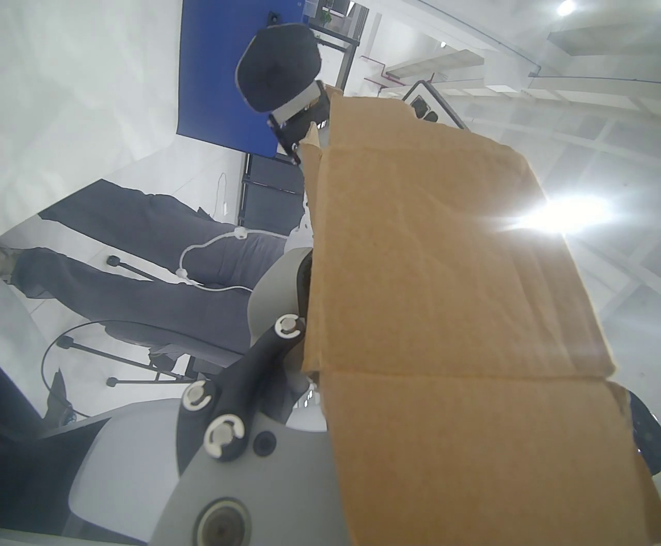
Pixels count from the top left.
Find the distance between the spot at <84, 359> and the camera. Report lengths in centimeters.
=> 117.7 cm.
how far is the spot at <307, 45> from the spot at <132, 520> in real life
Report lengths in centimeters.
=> 51.3 cm.
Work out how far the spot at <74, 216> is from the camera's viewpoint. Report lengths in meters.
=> 0.699 m.
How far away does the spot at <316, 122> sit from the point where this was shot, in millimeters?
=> 195 mm.
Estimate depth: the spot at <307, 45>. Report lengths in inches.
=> 6.0 in.
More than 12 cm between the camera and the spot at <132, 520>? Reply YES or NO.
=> YES.
